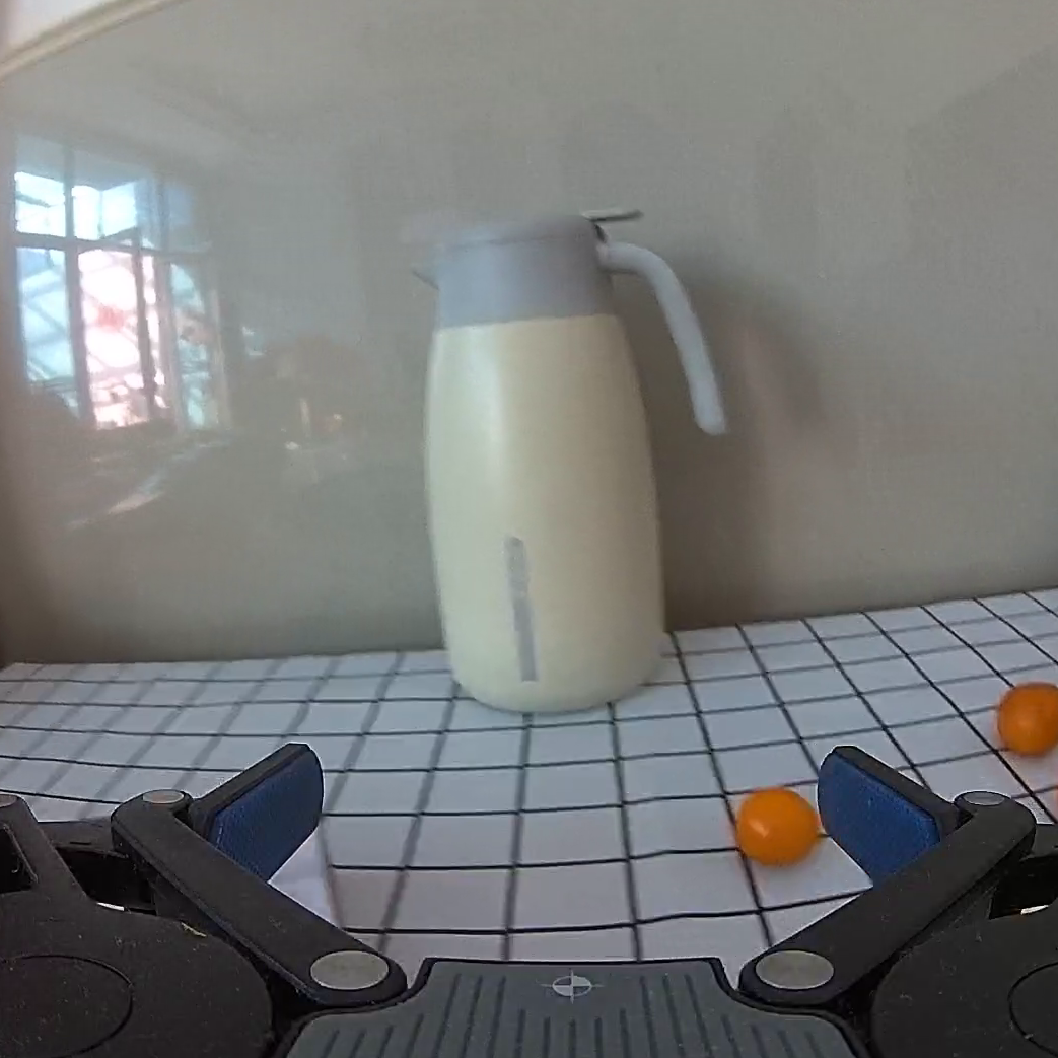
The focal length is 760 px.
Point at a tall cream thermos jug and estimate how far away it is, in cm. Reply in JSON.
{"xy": [542, 497], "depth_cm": 38.9}
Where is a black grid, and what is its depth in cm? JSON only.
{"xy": [480, 832], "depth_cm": 32.3}
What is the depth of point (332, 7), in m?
0.436
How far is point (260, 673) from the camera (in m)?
0.504
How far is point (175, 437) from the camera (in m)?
0.526
